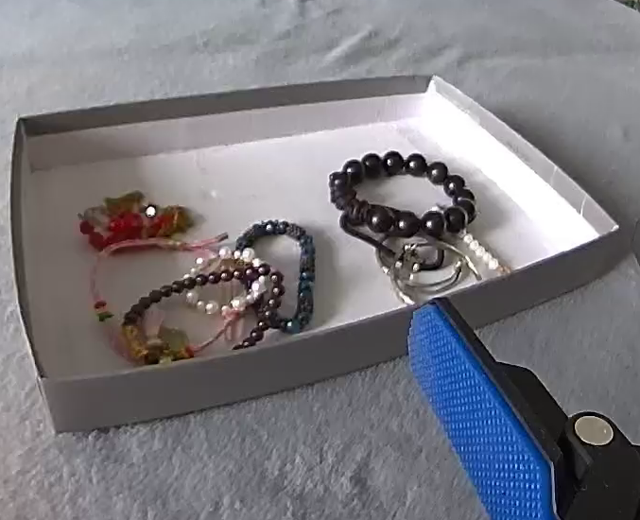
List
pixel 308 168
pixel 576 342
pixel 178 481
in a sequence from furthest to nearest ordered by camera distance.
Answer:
pixel 308 168 > pixel 576 342 > pixel 178 481

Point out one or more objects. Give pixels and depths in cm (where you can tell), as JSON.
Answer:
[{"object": "red charm", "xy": [128, 225], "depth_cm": 27.5}, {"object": "dark blue bracelet", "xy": [288, 272]}, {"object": "black bead bracelet", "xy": [402, 197]}, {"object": "shallow grey tray", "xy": [76, 395], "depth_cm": 17.8}]

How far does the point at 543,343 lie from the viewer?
0.891 feet

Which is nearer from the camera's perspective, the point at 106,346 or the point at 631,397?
the point at 106,346

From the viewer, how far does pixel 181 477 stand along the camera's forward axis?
0.195m

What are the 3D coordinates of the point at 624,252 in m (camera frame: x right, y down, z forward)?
(0.197, 0.004, 0.338)

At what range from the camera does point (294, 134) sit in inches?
14.87

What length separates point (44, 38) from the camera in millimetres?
463

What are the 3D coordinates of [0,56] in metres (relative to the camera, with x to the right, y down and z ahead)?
(-0.273, -0.172, 0.425)

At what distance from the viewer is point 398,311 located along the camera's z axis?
223mm

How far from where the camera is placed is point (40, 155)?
0.995ft

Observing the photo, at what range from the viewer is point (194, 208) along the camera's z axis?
1.014 ft

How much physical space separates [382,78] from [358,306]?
0.188 metres

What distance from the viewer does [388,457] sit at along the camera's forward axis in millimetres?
216

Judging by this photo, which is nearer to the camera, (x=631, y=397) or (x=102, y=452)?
(x=102, y=452)

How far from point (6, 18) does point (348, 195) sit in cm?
42.1

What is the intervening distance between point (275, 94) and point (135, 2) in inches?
12.19

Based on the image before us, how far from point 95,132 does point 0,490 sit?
0.703ft
